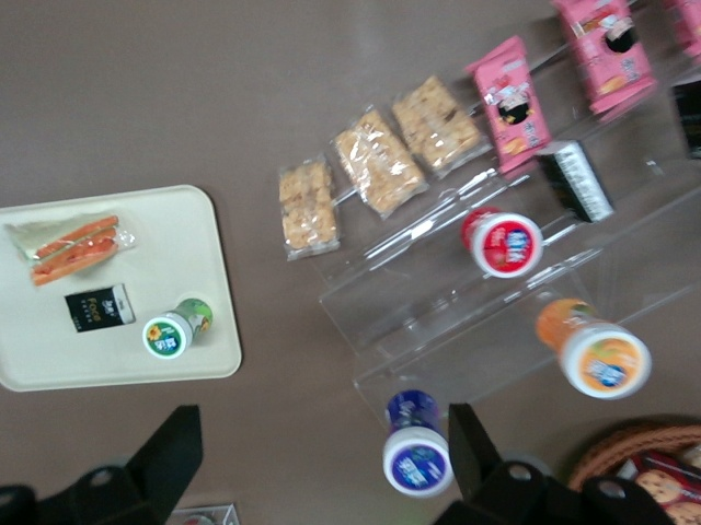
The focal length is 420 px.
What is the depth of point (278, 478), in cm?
62.9
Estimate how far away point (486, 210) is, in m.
0.42
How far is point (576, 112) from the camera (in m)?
0.48
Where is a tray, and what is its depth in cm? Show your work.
Pixel: (173, 265)
Edge pixels: (108, 194), (121, 384)
Size in pixels = sqrt((121 - 108)^2 + (384 - 194)^2) = 190 px
True size ≈ 27.5 cm
Distance = focal length * true size / size in pixels = 420 * 27.5 / 190 = 60.8 cm
